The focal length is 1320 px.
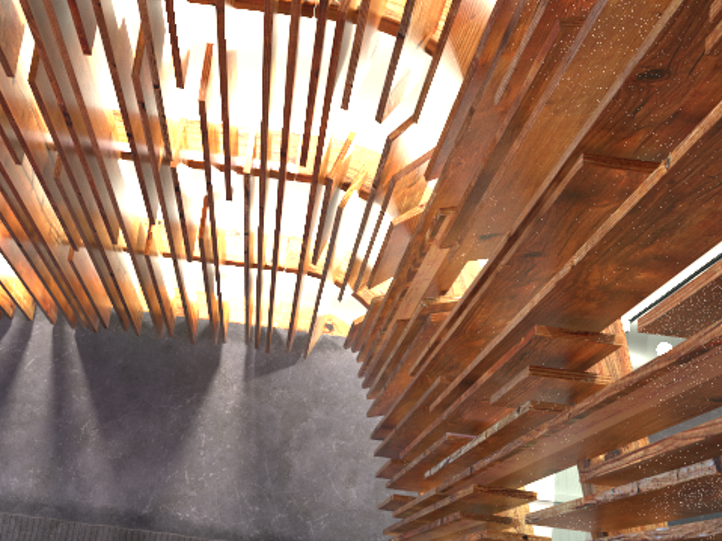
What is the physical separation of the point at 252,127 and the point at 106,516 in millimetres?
4042

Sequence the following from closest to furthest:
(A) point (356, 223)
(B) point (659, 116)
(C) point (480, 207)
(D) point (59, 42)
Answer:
(B) point (659, 116)
(C) point (480, 207)
(D) point (59, 42)
(A) point (356, 223)

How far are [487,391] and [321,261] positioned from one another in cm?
320

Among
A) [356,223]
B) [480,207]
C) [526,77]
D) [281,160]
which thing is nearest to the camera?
[526,77]

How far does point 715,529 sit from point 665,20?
2.70ft

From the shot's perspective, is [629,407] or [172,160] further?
[172,160]

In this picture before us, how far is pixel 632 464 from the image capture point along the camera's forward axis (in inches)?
99.6

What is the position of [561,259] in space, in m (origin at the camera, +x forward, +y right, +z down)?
(3.29, 0.49, -0.03)

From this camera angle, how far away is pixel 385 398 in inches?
257

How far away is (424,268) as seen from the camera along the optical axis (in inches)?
194

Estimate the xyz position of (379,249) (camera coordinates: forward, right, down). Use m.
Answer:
(5.53, 0.07, -0.09)

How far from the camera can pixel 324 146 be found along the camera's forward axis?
4.61 metres

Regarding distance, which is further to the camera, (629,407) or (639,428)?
(639,428)

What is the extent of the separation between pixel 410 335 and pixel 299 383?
130 inches

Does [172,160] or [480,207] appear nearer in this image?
[480,207]

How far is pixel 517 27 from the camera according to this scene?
294 centimetres

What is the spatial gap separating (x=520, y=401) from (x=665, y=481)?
51.4 inches

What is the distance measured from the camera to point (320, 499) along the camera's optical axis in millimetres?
8401

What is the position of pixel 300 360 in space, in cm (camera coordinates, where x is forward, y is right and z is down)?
(860, -39, 57)

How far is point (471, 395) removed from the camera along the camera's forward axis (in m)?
4.05

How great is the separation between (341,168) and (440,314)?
2.34 feet

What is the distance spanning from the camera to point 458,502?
4667mm

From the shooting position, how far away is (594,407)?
277 centimetres
